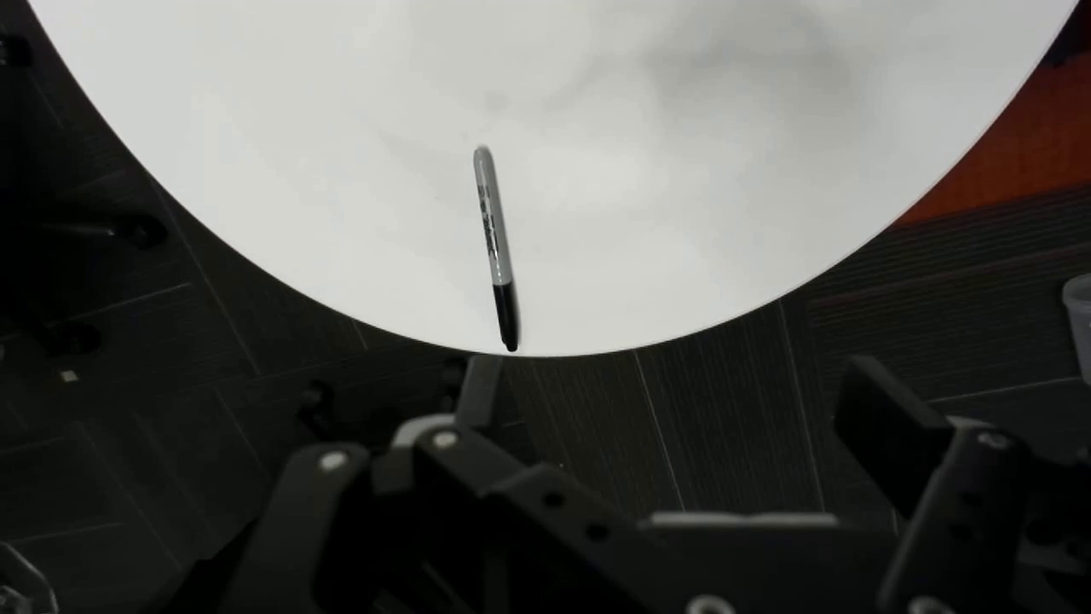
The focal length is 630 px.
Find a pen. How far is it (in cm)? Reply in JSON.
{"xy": [482, 159], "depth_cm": 37.6}
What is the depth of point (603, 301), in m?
0.407
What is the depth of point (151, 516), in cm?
170.5
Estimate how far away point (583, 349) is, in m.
0.425
